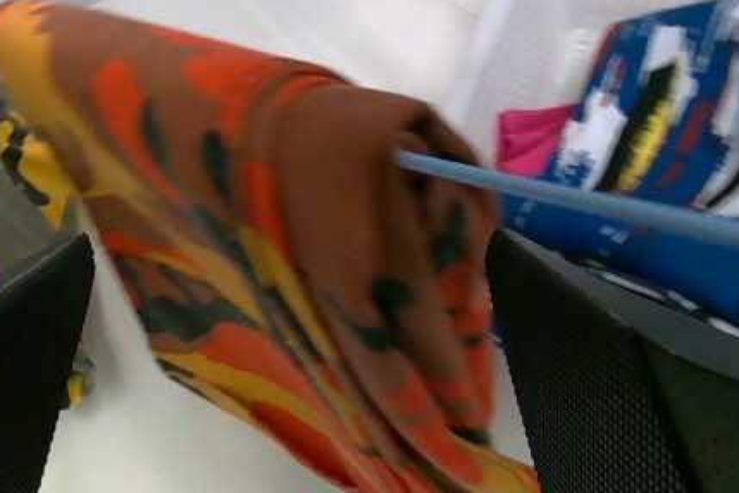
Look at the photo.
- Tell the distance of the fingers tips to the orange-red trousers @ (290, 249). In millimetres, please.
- 19 mm
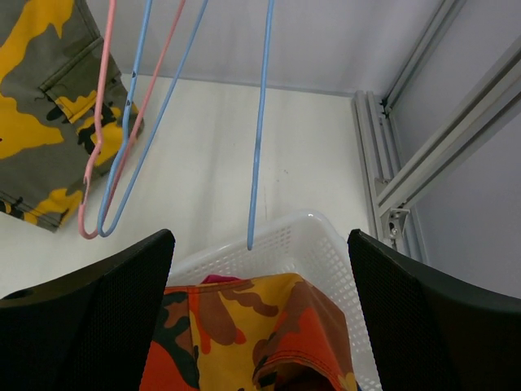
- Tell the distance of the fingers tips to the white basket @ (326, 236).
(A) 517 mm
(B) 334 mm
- B
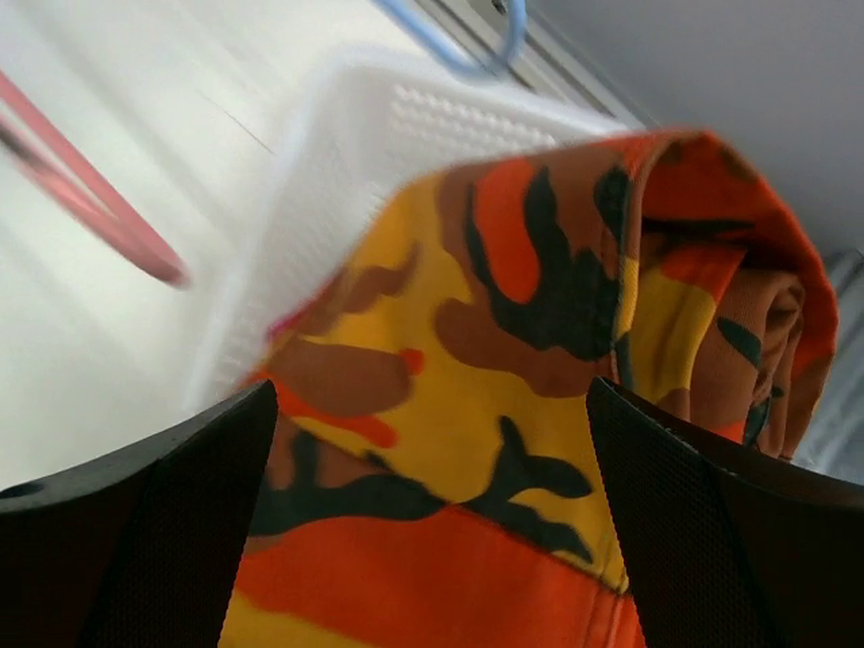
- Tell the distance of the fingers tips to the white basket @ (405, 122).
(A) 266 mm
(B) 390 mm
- A
